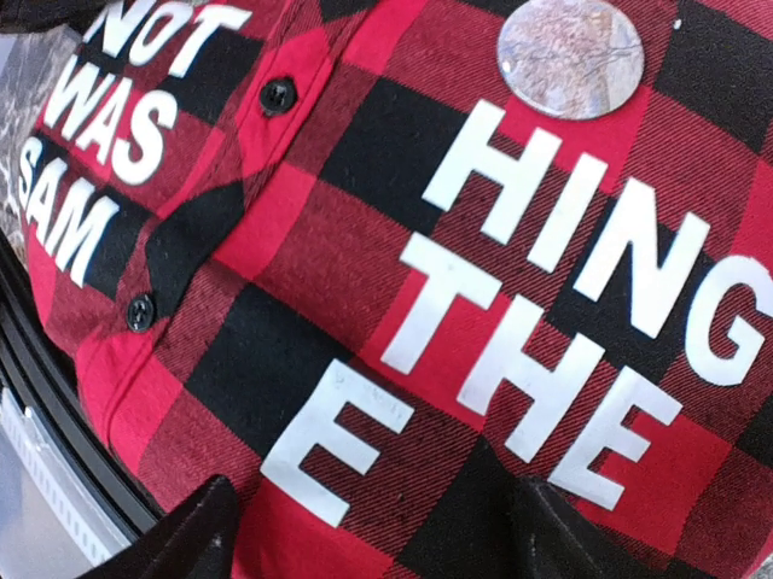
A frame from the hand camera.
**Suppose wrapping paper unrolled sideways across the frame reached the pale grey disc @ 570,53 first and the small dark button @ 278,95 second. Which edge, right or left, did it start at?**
right

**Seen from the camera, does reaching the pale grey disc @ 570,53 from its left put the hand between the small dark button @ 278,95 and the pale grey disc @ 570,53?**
yes

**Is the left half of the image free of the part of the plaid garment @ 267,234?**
no

